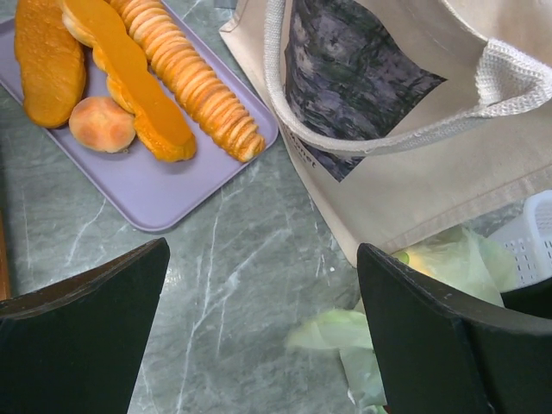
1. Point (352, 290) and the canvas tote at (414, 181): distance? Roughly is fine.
177mm
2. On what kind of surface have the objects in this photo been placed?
A grey-green, marble-patterned surface
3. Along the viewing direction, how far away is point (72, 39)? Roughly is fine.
370mm
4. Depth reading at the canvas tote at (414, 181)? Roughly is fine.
288mm
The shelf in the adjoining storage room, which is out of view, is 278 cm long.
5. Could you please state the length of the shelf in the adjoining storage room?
The shelf in the adjoining storage room is 278 cm long.
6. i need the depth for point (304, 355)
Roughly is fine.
376mm
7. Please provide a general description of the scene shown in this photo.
A light purple tray holding several bread-like items sits at the upper left of a grey-green, marble-patterned surface. A beige fabric bag with a dark printed design and a pale strap lies at the upper right, with translucent greenish material and part of a white perforated container nearby. Two dark gripper fingers extend into the view from the lower edges.
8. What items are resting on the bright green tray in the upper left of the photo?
The tray is light purple rather than bright green, and it holds several bread-like items.
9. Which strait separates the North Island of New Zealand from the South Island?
Cook Strait
